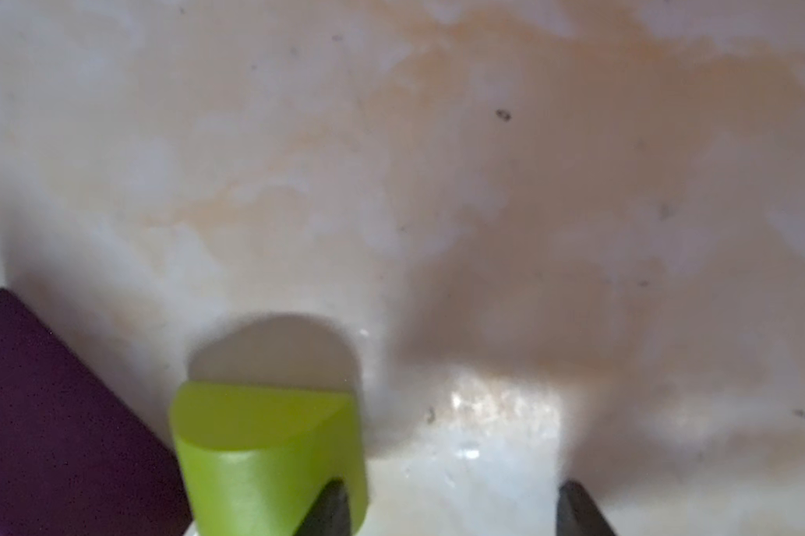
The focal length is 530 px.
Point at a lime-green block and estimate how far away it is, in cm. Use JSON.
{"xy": [263, 444], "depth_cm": 8.6}
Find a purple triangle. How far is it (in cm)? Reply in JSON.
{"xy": [25, 483], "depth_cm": 8.6}
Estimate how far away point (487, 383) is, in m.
0.093
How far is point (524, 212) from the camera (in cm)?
8.2
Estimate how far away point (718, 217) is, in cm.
7.8
